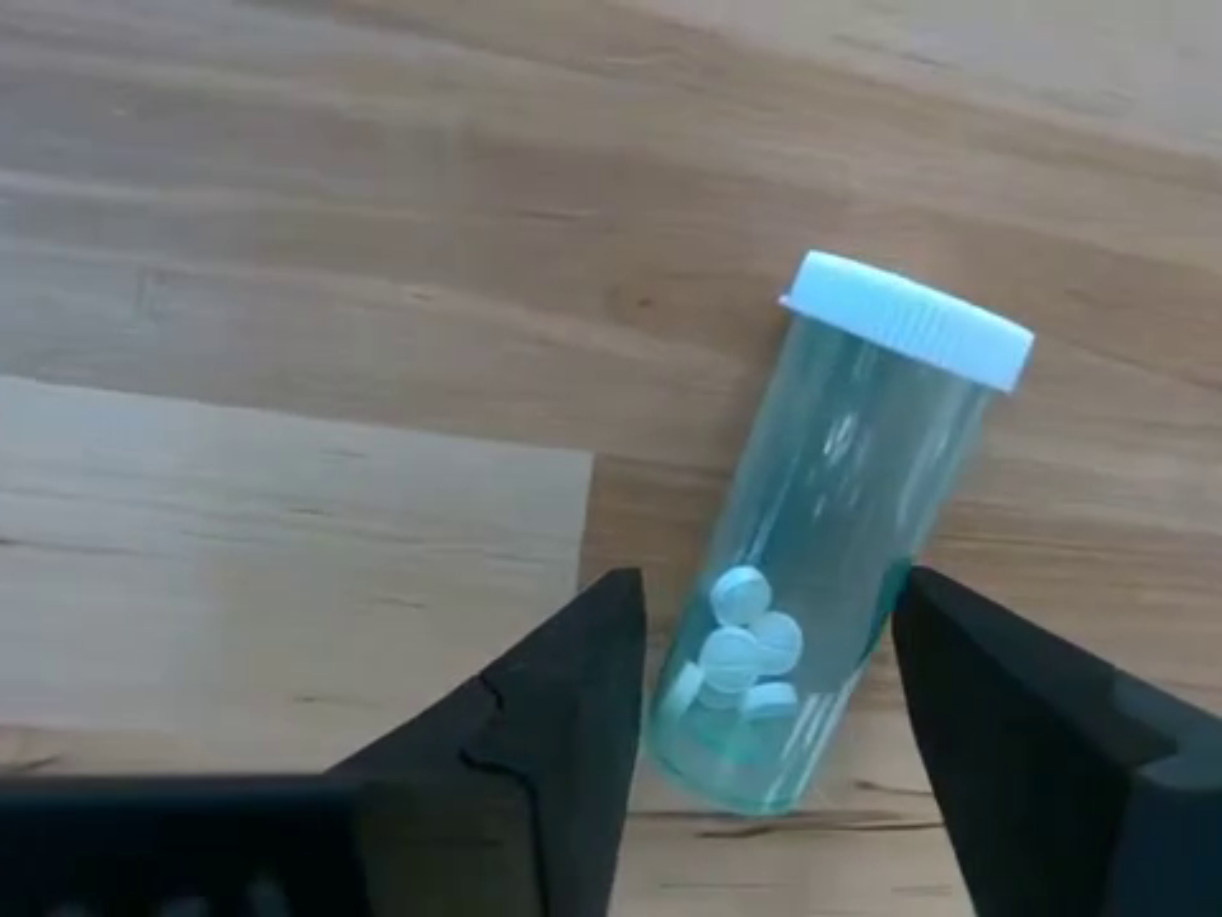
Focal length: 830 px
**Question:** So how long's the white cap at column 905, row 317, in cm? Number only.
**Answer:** 2.7

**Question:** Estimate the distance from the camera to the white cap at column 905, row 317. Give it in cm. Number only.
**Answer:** 9.0

